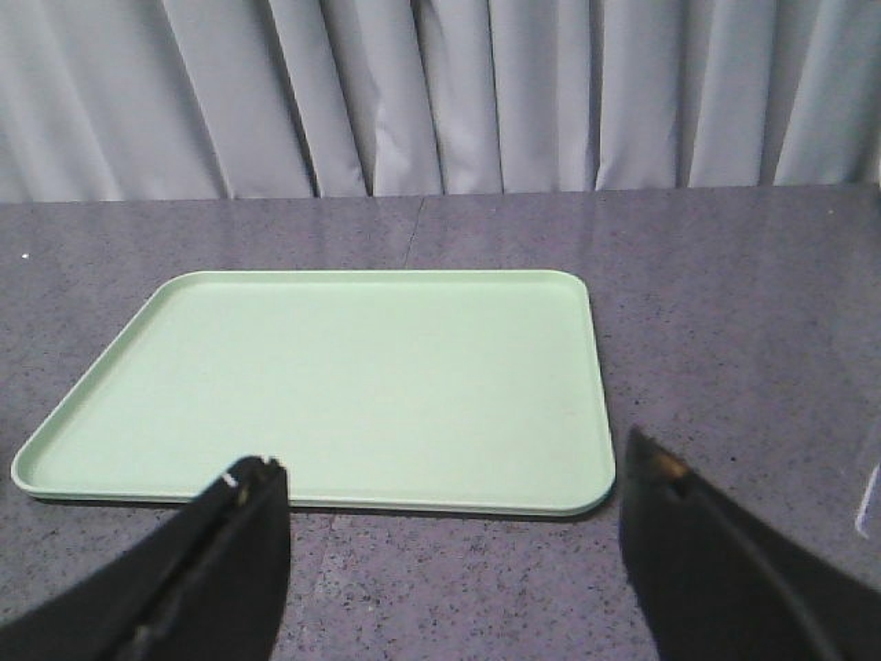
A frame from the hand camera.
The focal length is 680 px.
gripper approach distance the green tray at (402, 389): 33 cm
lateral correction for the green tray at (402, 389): Left
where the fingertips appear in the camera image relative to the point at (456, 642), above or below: Above
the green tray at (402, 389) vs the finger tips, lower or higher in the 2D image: Higher
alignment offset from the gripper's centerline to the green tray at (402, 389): Left 3 cm, down 15 cm
